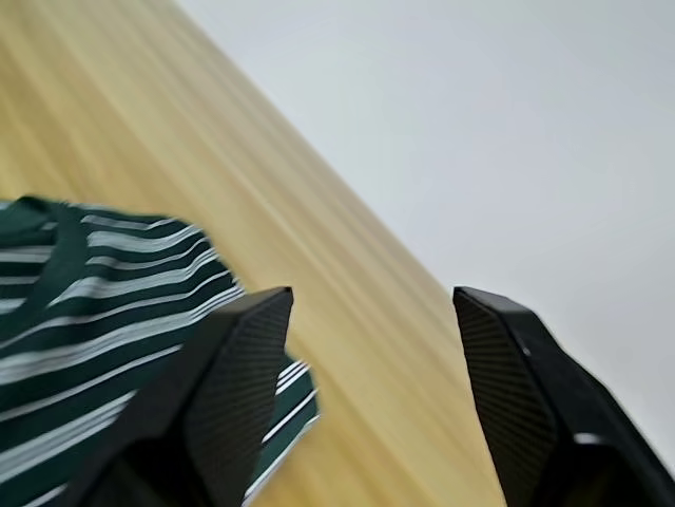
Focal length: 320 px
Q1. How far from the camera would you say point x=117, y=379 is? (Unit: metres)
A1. 0.170

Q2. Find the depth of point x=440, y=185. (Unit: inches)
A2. 23.4

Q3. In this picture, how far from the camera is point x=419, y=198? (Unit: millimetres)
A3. 615

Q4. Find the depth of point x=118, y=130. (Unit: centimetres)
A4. 31.3

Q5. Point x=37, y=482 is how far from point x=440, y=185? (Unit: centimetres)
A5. 61.2

